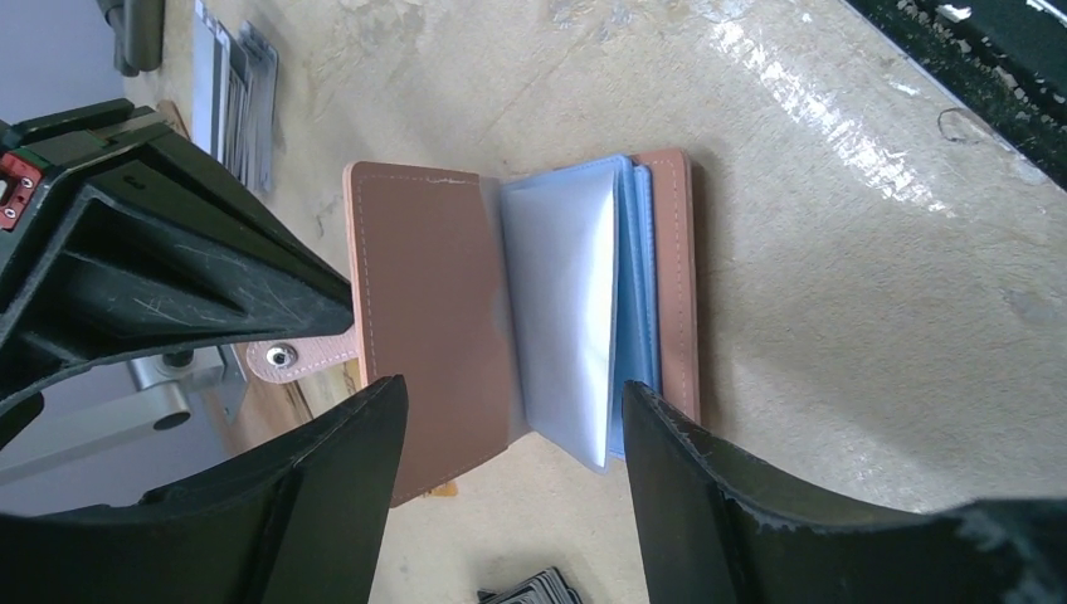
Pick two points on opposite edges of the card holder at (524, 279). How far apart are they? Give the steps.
Physical span ~ 9.9 cm
Edges: (473, 175), (485, 459)
Span in the image = sqrt((485 - 473)**2 + (459 - 175)**2) = 284 px
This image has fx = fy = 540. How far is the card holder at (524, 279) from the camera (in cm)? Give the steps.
Distance = focal length * physical span / span in the image = 540 * 9.9 / 284 = 18.8 cm
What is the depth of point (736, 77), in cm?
14.7
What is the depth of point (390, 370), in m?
0.161
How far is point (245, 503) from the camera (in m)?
0.069
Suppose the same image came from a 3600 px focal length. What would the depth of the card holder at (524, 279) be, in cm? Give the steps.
Distance = focal length * physical span / span in the image = 3600 * 9.9 / 284 = 125.5 cm
